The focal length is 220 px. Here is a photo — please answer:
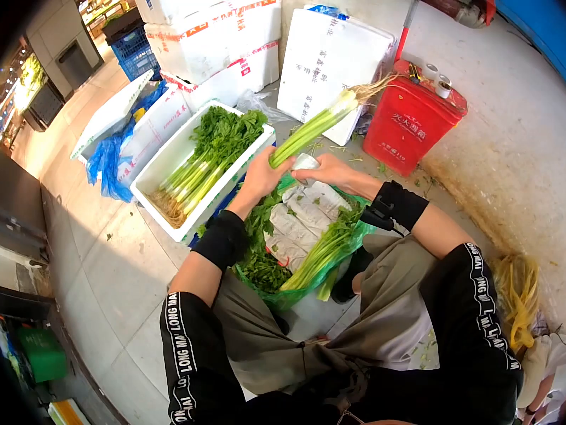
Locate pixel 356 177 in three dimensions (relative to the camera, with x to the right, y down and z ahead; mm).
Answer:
(134, -65, 379)

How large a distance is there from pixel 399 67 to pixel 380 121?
0.891 ft

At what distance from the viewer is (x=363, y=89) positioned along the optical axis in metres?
0.382

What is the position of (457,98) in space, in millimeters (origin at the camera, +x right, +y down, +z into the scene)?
(616, -414, 503)

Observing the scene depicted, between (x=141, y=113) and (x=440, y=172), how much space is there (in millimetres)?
1547

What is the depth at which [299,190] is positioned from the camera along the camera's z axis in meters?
0.839

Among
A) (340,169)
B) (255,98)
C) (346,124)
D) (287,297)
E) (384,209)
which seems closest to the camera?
(384,209)

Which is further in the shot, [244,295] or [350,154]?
[350,154]

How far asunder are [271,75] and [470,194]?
4.479 feet

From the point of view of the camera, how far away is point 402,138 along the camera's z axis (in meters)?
0.796

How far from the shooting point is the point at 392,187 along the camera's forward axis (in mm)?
348

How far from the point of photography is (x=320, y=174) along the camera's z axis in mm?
411

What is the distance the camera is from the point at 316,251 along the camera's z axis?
0.741m

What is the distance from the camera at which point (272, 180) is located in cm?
41.6

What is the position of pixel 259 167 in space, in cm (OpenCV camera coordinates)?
(-4.7, -8.7, 41.2)

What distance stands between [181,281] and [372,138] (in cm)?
96.7

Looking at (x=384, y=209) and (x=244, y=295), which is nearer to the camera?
(x=384, y=209)

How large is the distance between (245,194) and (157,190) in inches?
32.88

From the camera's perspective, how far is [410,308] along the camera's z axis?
0.328m

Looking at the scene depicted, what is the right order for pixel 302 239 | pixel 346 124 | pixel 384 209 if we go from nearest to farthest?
1. pixel 384 209
2. pixel 302 239
3. pixel 346 124

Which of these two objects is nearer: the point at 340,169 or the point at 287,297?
the point at 340,169

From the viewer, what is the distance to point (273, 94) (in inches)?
47.78

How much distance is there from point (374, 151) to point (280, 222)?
1.931 feet
